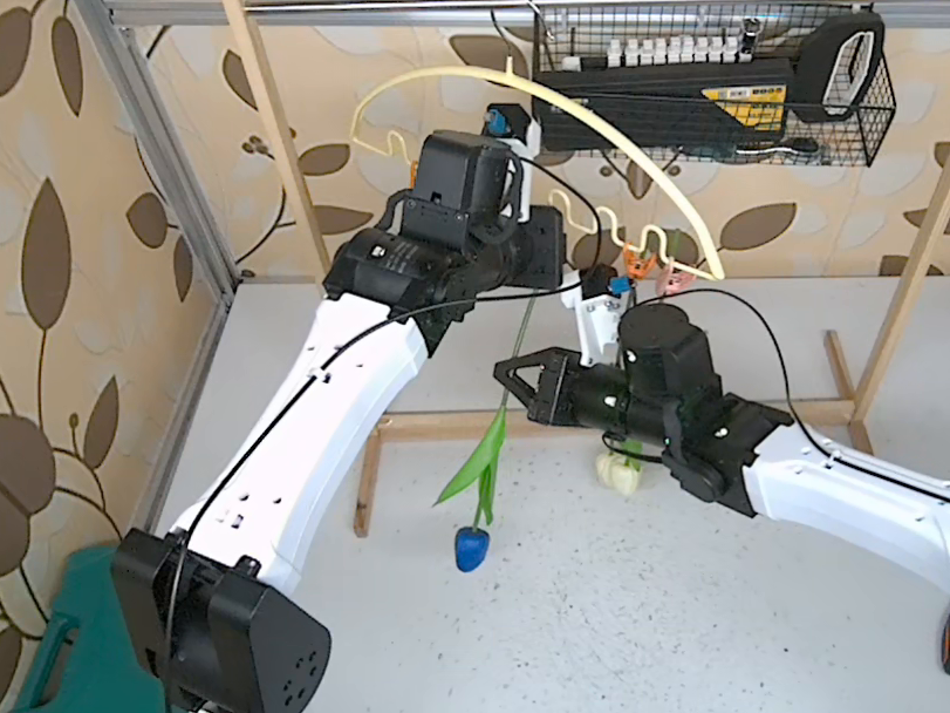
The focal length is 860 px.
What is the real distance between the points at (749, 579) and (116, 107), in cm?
90.8
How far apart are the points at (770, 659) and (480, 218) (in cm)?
56.2
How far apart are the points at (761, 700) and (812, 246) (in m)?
0.629
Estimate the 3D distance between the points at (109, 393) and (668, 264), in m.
0.684
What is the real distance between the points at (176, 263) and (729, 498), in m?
0.850
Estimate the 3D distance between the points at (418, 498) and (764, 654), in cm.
42.5
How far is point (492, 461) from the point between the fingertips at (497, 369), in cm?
8.7
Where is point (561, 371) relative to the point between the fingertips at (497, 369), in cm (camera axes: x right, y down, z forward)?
6.4, 0.1, -9.3
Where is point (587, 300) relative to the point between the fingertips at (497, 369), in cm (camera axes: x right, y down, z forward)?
8.6, -6.1, -5.9
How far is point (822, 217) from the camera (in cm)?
117.9
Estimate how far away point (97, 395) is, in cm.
97.4
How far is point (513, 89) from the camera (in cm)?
70.1
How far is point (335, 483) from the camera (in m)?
0.514
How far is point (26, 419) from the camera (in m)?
0.853
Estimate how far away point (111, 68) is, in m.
0.975
